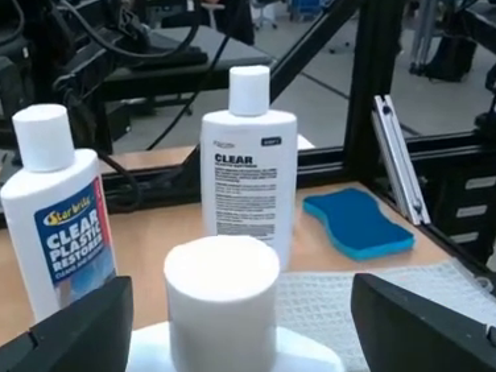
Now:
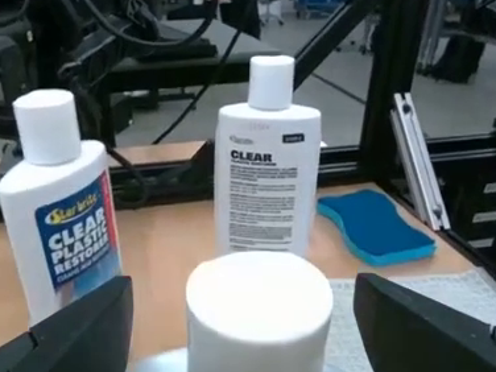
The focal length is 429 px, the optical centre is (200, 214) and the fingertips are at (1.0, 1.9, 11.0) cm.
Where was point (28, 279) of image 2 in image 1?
[29, 277]
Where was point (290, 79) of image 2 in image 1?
[267, 87]
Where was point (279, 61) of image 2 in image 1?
[255, 71]
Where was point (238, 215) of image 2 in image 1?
[223, 214]
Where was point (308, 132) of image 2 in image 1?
[284, 135]
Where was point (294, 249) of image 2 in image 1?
[276, 245]
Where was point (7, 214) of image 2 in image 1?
[9, 217]
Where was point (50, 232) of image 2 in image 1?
[48, 233]
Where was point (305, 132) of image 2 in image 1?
[282, 135]
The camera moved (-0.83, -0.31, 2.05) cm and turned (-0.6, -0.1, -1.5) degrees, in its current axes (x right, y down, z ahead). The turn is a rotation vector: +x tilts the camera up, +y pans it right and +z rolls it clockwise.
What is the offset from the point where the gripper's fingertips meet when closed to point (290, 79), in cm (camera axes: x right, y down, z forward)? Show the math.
In image 1: (267, 87)
Lens distortion: small
With the camera's turn undone = (267, 87) rotated by (0.6, 0.1, 1.5) degrees = (271, 84)
Shift in x = 271 - 290 = -19 px
Pixels from centre = 271 - 200 = 71 px
Depth = (focal length · move right - pixels from centre · move ahead) / shift = (429 · (-0.83) - 71 · 2.05) / (-19) = (-356.07 - 145.55) / (-19) = -501.62 / (-19) = 26.4 cm
Right of the camera = (x - centre x) · depth / focal length = (290 - 200) · 26.4 / 429 = 5.5 cm
Down from the camera = (y - centre y) · depth / focal length = (79 - 214) · 26.4 / 429 = -8.3 cm
Offset = (right, down, depth) - fingertips = (5.5, -8.3, 26.4) - (1.0, 1.9, 11.0) = (4.5, -10.2, 15.4) cm
Between the fingers? no
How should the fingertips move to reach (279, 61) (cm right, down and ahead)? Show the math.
In image 1: (255, 71)
Lens distortion: small
With the camera's turn undone = (255, 71) rotated by (0.6, 0.1, 1.5) degrees = (260, 67)
Shift in x = 260 - 279 = -19 px
Pixels from centre = 260 - 200 = 60 px
Depth = (focal length · move right - pixels from centre · move ahead) / shift = (429 · (-0.83) - 60 · 2.05) / (-19) = (-356.07 - 123) / (-19) = -479.07 / (-19) = 25.2 cm
Right of the camera = (x - centre x) · depth / focal length = (279 - 200) · 25.2 / 429 = 4.6 cm
Down from the camera = (y - centre y) · depth / focal length = (61 - 214) · 25.2 / 429 = -9.0 cm
Offset = (right, down, depth) - fingertips = (4.6, -9.0, 25.2) - (1.0, 1.9, 11.0) = (3.6, -10.9, 14.2) cm
Between the fingers? no
